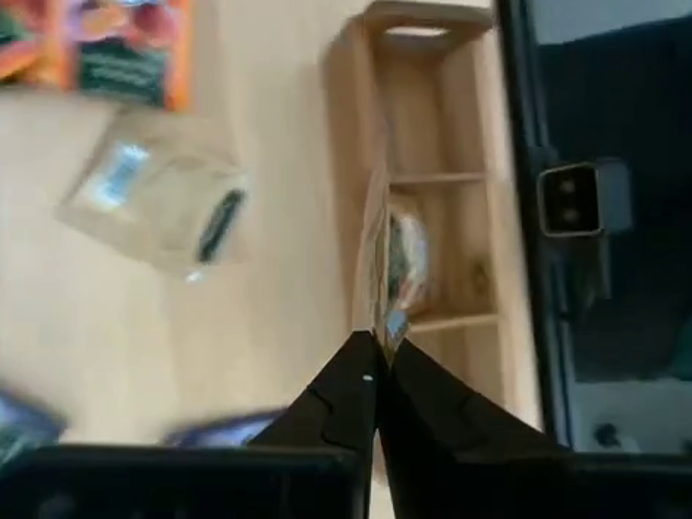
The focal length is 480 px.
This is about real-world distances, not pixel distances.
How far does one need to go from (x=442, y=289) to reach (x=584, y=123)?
0.172 m

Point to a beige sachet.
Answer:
(371, 273)

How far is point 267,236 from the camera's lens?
266 mm

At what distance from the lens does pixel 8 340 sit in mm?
218

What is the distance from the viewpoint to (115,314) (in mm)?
236

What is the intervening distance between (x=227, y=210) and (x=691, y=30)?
40.6 centimetres

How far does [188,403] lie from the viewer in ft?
0.816

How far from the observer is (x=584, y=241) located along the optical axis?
0.301 m

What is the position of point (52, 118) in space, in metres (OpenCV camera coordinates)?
(-0.146, -0.070, 0.226)

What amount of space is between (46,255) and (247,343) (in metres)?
0.111

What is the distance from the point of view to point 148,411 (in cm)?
24.1

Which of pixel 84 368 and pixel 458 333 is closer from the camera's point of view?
pixel 84 368

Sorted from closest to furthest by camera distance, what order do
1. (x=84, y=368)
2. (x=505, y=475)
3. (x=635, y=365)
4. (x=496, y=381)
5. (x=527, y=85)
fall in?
1. (x=505, y=475)
2. (x=84, y=368)
3. (x=496, y=381)
4. (x=527, y=85)
5. (x=635, y=365)

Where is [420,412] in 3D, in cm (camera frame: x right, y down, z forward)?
(1.0, 2.1, 6.6)

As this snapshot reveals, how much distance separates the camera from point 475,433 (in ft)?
0.195

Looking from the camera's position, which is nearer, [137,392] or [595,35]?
[137,392]

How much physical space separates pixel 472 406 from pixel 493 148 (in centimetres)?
22.2

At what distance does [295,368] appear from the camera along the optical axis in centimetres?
27.1
